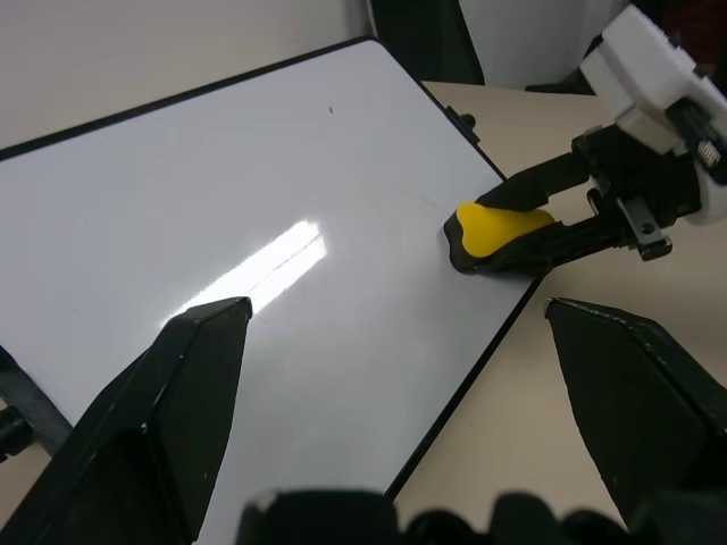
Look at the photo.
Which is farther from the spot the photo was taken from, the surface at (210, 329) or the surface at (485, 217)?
Farther: the surface at (485, 217)
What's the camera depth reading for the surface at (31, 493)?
5.3 centimetres or so.
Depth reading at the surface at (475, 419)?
It's roughly 23.5 centimetres from the lens.
